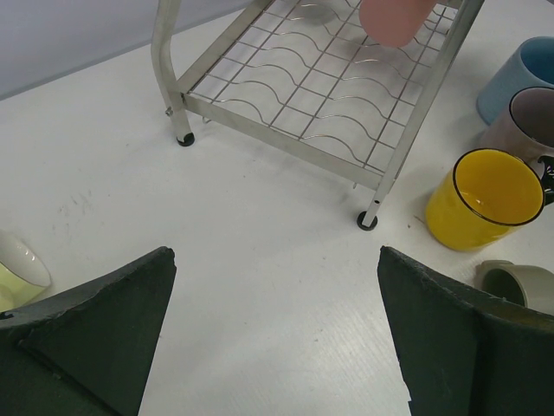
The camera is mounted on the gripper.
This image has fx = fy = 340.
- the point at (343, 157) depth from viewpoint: 449 mm.
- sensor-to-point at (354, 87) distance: 505 mm.
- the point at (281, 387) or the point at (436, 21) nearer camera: The point at (281, 387).
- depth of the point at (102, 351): 88 mm.
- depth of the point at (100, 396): 88 mm.
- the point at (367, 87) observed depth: 504 mm.
